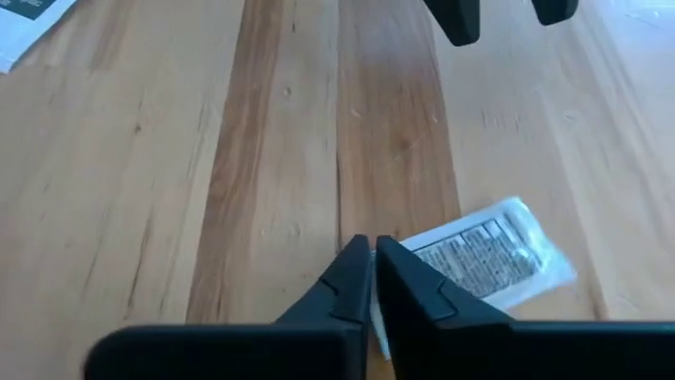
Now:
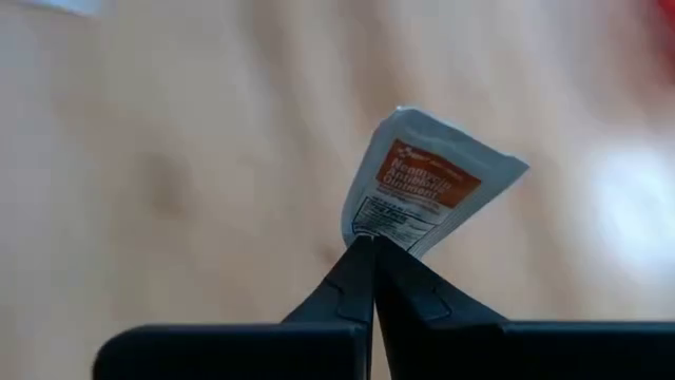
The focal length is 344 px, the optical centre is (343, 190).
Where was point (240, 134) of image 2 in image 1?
[12, 164]
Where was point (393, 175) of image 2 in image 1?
moved
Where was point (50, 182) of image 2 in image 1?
out of view
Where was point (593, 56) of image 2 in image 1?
out of view
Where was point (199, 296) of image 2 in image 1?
out of view
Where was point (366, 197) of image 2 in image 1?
moved
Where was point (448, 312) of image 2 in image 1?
on the gripper
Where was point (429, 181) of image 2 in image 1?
moved
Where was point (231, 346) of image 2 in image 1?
on the gripper
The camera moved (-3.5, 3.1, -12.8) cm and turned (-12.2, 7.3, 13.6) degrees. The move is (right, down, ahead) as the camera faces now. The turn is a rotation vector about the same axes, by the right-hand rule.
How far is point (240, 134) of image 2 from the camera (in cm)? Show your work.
Match in image 1: (12, 164)
Lens distortion: small
Without the rotation = (12, 164) rotated by (12.2, -7.3, -13.6) degrees = (-96, 178)
Shift in x = -96 - 240 = -336 px
Pixels from centre = -96 - 343 = -439 px
Depth = (focal length · move right - pixels from centre · move ahead) / shift = (344 · (-3.5) - (-439) · (-12.8)) / (-336) = (-1204 - 5619.2) / (-336) = -6823.2 / (-336) = 20.3 cm
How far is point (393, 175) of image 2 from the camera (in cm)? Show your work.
Match in image 1: it moved, so can't triangulate
Depth ≈ 9.6 cm
